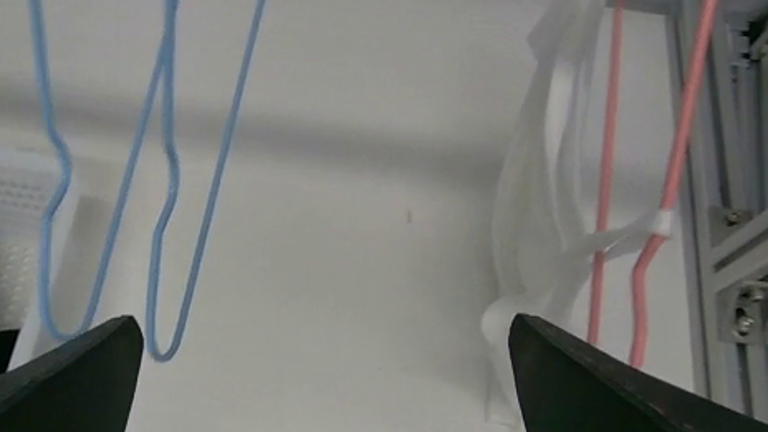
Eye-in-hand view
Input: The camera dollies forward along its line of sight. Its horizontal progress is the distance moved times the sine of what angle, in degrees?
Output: around 26°
